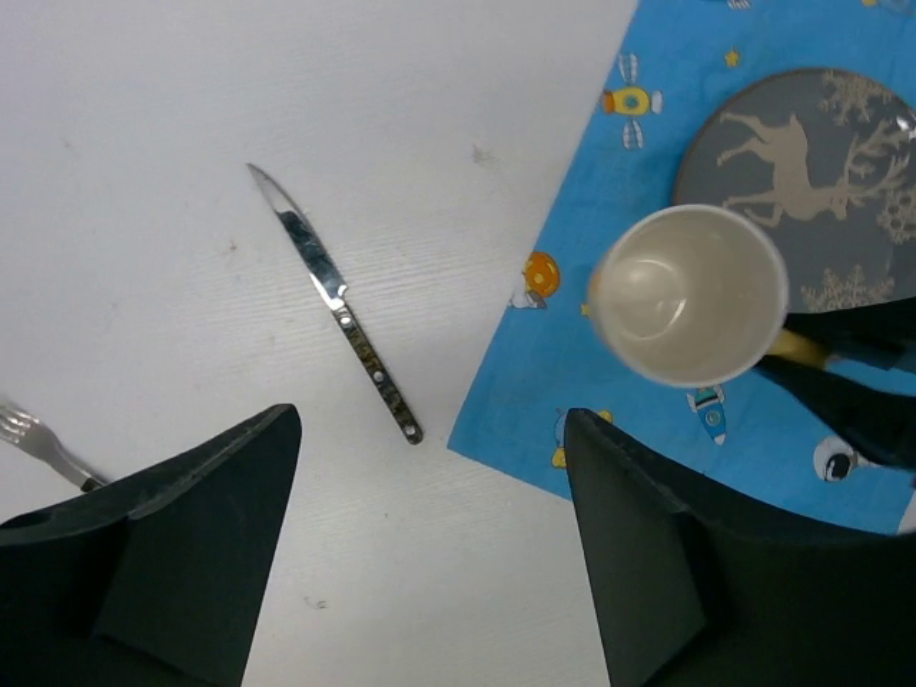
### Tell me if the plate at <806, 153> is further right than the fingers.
Yes

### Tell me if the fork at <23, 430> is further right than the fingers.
No

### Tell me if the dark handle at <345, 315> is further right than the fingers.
No

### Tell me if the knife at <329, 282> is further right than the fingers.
No

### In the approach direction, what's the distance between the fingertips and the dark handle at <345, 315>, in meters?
About 0.195 meters

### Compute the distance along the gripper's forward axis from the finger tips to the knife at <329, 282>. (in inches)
About 8.4 inches

